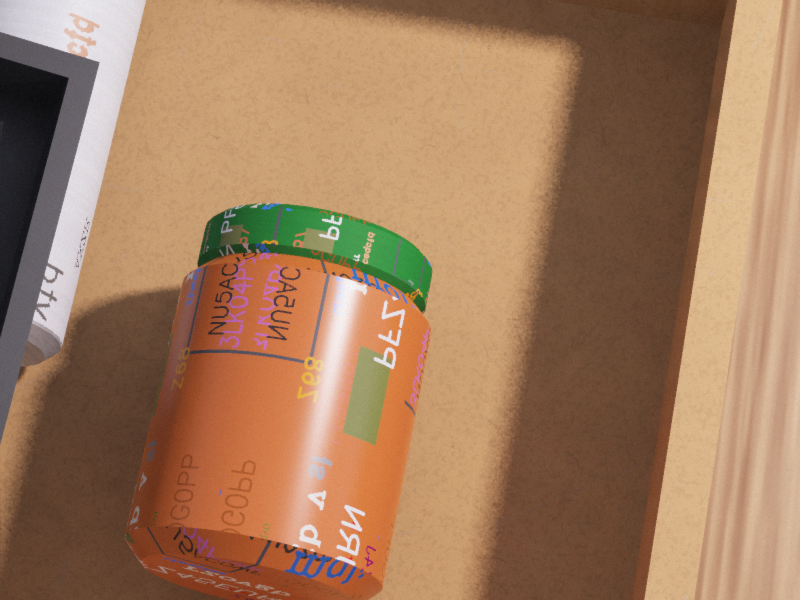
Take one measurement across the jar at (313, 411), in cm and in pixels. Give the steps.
Physical span ~ 7.2 cm
Endpoints: (160, 381), (412, 431)
Apparent span = sqrt((412 - 160)**2 + (431 - 381)**2) = 257 px
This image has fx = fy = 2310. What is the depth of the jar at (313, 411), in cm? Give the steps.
Depth = focal length * physical span / apparent span = 2310 * 7.2 / 257 = 64.7 cm
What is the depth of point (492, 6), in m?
0.741
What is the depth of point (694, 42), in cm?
73.6
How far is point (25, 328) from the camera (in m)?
0.628
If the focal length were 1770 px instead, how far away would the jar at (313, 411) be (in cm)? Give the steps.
Depth = focal length * physical span / apparent span = 1770 * 7.2 / 257 = 49.6 cm
